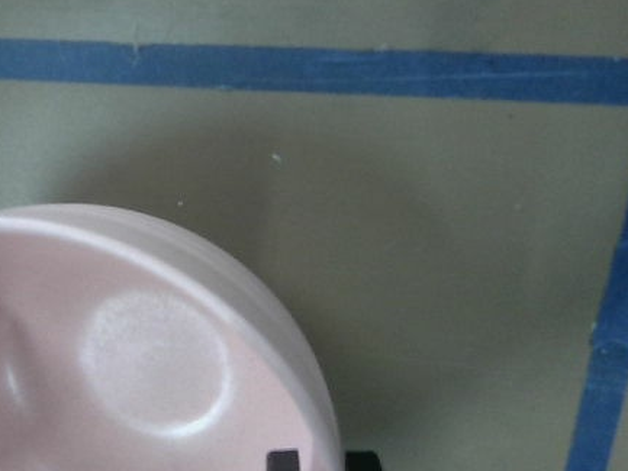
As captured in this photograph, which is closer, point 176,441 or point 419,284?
point 419,284

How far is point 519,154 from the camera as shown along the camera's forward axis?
0.505ft

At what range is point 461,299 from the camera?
16.7 cm

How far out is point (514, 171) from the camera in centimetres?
15.5

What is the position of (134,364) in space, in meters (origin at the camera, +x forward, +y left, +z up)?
(0.182, 0.049, -0.036)

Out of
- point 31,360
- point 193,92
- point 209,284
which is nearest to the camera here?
point 209,284

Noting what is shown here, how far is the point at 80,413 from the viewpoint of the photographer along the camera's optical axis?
18.7cm

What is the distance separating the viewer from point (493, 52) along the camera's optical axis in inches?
5.80

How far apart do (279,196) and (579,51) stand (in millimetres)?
73

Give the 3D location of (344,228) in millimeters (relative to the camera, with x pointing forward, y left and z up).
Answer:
(166, -7, 2)

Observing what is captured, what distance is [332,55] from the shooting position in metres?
0.152

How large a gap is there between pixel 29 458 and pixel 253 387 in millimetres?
67

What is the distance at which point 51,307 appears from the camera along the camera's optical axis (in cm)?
17.4

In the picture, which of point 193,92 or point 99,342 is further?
point 99,342

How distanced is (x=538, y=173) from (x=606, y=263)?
0.089 feet

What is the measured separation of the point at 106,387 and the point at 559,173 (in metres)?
0.130

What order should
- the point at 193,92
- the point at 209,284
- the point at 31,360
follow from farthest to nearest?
the point at 31,360 > the point at 193,92 > the point at 209,284

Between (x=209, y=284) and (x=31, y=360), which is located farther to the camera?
(x=31, y=360)

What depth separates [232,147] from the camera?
0.533 ft

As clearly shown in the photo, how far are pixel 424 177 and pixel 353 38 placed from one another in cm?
3.5

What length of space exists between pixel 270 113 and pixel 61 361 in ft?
0.297

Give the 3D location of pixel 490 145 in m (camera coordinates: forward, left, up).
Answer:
(0.154, -0.039, 0.020)

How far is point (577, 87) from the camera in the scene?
0.147 metres
